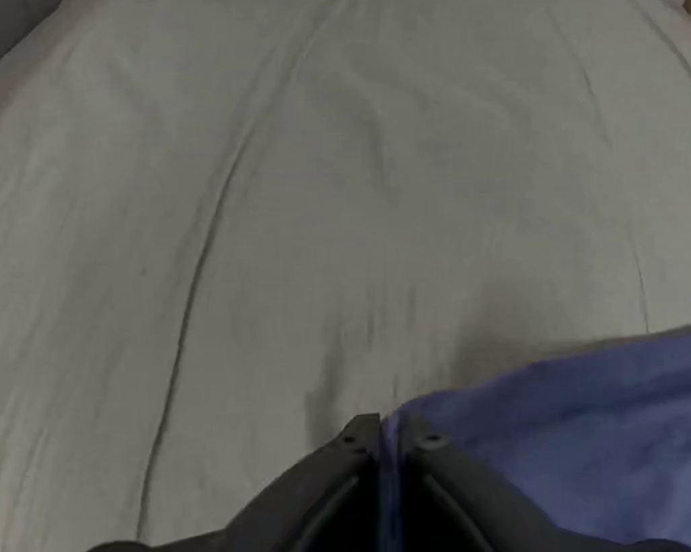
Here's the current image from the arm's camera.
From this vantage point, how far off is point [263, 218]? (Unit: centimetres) 22.4 centimetres
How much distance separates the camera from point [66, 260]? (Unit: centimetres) 21.6 centimetres
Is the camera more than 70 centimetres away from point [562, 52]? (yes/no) no
